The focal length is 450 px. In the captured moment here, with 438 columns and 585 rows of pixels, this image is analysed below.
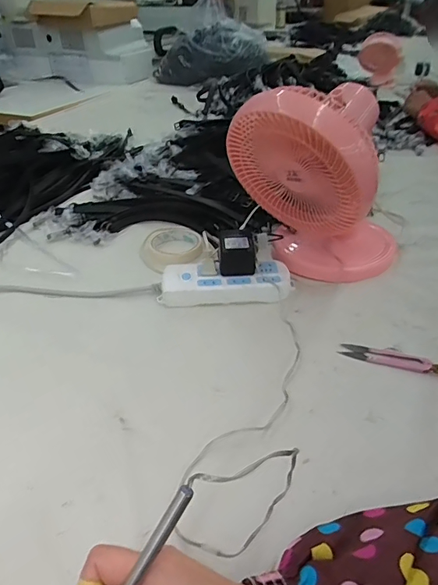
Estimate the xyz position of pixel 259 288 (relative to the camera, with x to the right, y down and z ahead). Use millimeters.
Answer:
(57, -5, 623)

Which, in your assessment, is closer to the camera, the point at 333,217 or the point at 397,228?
the point at 333,217

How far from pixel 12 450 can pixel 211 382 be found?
0.220m

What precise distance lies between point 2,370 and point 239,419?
29.5 cm

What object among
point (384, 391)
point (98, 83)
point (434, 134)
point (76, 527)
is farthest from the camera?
point (98, 83)

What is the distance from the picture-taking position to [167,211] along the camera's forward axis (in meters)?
0.844

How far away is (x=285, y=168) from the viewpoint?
0.612 metres

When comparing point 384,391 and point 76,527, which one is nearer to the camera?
point 76,527

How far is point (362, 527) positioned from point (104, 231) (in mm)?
628

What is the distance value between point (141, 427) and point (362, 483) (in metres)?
0.221

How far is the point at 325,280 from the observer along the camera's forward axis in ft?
2.192

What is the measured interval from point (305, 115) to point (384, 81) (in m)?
1.526

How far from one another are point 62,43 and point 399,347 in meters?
1.956

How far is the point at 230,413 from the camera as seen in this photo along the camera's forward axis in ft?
1.543

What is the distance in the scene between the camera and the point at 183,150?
0.971m

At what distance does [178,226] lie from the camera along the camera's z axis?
811 mm

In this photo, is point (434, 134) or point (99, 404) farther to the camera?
point (434, 134)

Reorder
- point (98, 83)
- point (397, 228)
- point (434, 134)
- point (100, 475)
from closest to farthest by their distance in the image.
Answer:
point (100, 475) < point (397, 228) < point (434, 134) < point (98, 83)

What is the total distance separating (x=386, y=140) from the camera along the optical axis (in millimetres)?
1188

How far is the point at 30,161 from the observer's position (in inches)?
36.77

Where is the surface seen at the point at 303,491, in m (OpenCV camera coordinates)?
(0.076, 0.178, 0.401)

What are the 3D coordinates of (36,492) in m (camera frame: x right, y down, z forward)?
(-0.170, 0.186, 0.417)

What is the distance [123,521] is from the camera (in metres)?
0.381
